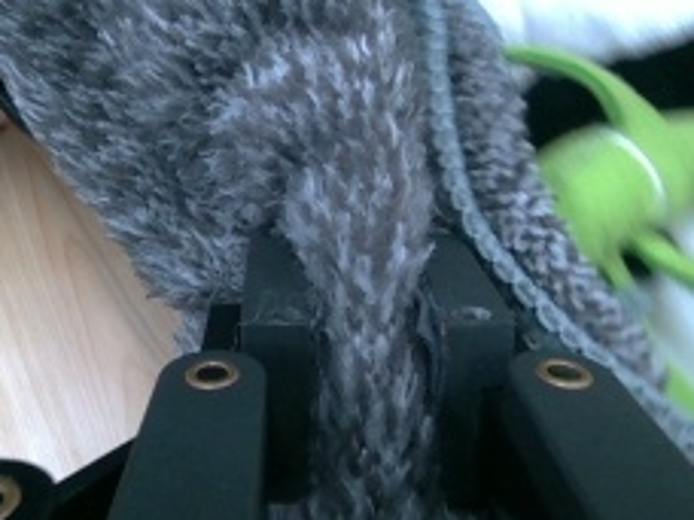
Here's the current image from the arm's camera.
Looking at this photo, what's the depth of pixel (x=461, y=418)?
~7.8 centimeters.
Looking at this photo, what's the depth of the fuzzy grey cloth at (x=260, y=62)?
~9.1 centimeters.
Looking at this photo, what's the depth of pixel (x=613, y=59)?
~22.3 centimeters.
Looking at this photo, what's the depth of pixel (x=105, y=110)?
~10.6 centimeters.
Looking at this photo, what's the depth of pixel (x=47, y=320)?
~24.4 centimeters.
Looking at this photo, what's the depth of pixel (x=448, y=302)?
~7.9 centimeters.
